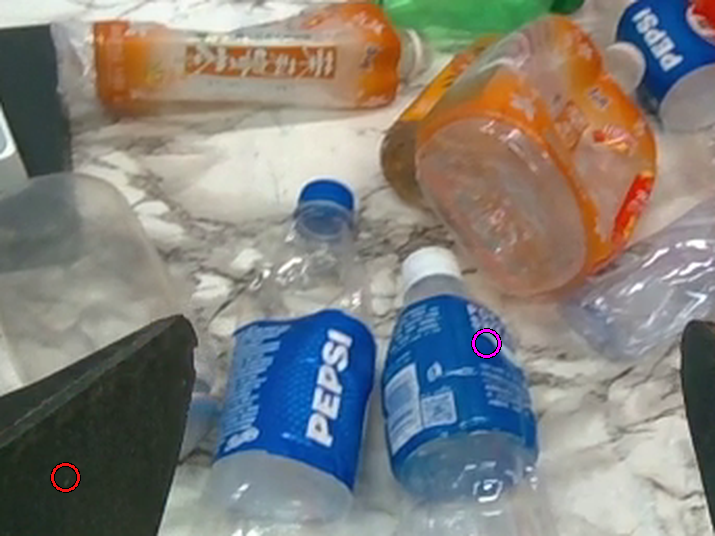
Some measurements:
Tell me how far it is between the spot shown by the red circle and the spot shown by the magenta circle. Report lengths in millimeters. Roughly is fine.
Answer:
260
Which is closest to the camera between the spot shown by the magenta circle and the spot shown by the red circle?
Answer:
spot shown by the red circle
